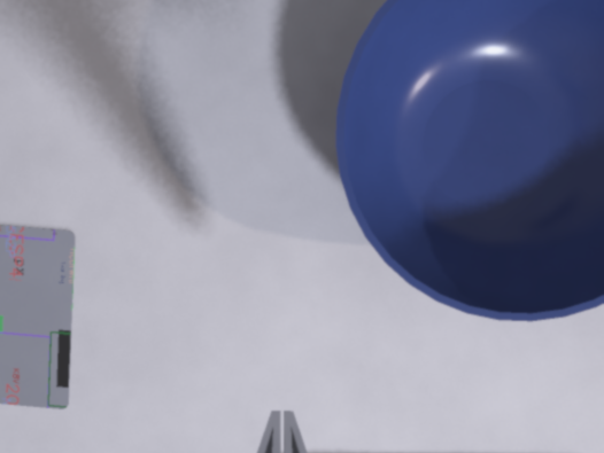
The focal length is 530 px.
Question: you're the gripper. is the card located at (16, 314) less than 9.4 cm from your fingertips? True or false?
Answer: false

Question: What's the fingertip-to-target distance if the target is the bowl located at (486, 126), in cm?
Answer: Approximately 15.5 cm.

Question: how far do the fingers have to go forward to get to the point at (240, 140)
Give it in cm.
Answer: Roughly 8.4 cm ahead of the tips.

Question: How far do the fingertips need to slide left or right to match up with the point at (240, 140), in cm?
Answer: 1.9 cm left, approximately.

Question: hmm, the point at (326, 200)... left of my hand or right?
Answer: Hmm, right.

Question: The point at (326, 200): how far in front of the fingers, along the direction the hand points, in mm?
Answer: Around 82 mm to go.

